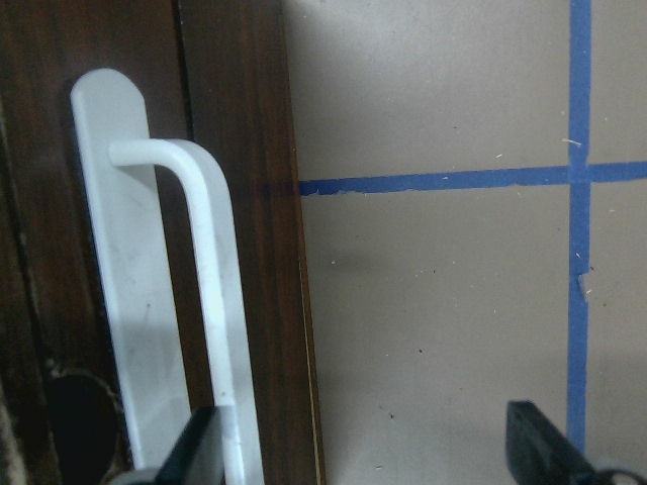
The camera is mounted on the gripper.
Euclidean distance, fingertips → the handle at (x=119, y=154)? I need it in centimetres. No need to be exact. 11
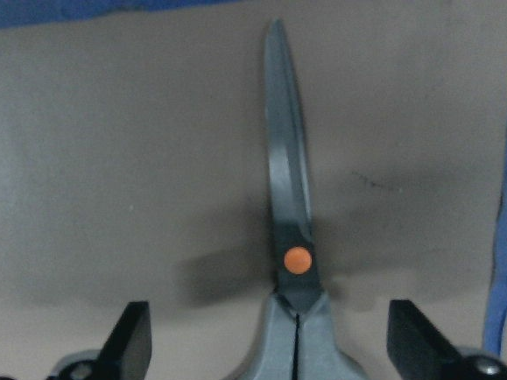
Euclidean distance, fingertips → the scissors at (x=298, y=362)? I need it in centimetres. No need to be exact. 3
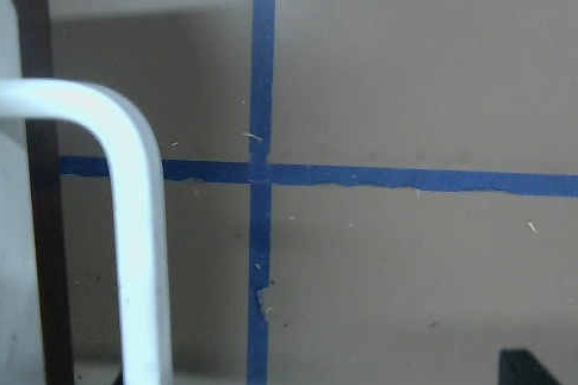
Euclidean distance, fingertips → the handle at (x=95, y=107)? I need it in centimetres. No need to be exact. 10
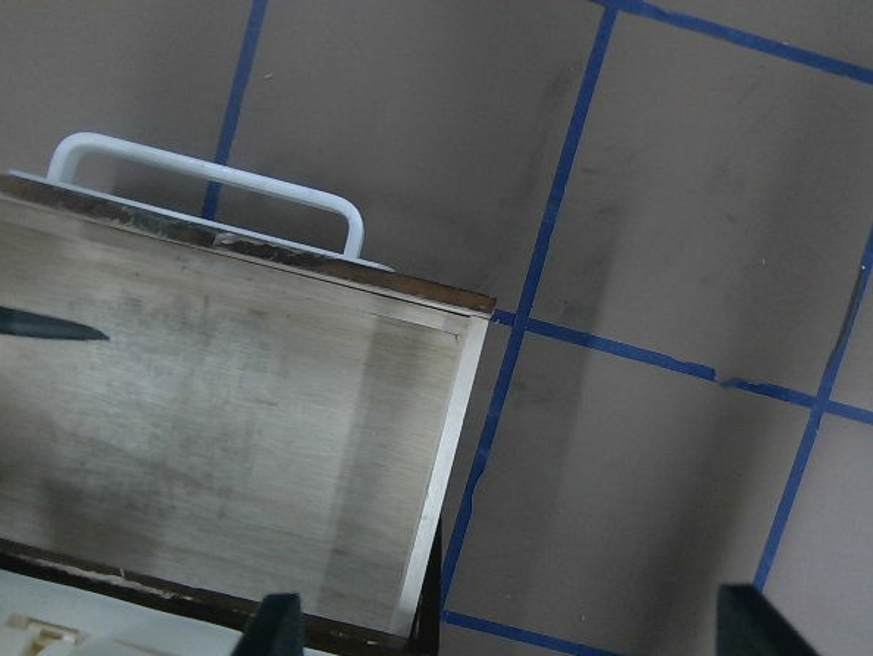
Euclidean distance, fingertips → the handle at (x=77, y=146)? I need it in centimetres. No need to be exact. 33
